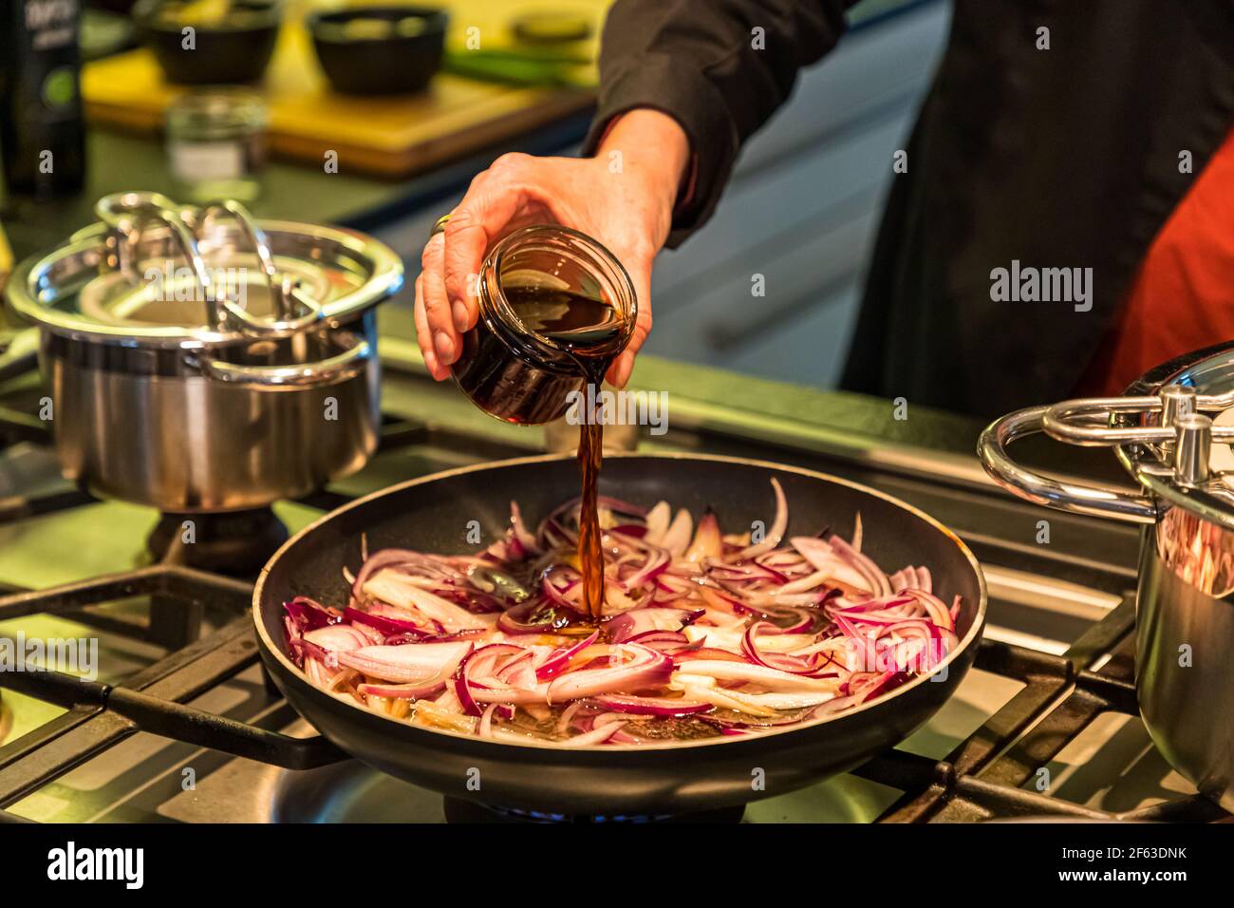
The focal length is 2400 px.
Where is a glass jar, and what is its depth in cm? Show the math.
Pixel: (543, 324)
Edge pixels: (494, 415), (590, 237)
Size in pixels = √((590 − 494)² + (415 − 237)²) = 202 px
Real size ≈ 8.1 cm
Distance = focal length × real size ÷ size in pixels = 2400 × 8.1 ÷ 202 = 96.2 cm
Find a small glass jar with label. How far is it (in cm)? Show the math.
Pixel: (216, 143)
Edge pixels: (214, 199), (218, 87)
Size in pixels = √((218 − 214)² + (199 − 87)²) = 112 px
Real size ≈ 7.4 cm
Distance = focal length × real size ÷ size in pixels = 2400 × 7.4 ÷ 112 = 158.6 cm
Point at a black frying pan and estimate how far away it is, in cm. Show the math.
Pixel: (613, 766)
Edge pixels: (258, 633), (979, 633)
Size in pixels = 979 − 258 = 721 px
Real size ≈ 25.5 cm
Distance = focal length × real size ÷ size in pixels = 2400 × 25.5 ÷ 721 = 84.9 cm
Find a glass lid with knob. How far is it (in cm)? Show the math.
Pixel: (198, 277)
Edge pixels: (10, 280), (399, 270)
Size in pixels = √((399 − 10)² + (280 − 270)²) = 389 px
Real size ≈ 17.3 cm
Distance = focal length × real size ÷ size in pixels = 2400 × 17.3 ÷ 389 = 106.7 cm
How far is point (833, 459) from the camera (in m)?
1.118
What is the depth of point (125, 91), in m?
1.786
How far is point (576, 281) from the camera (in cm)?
98.7
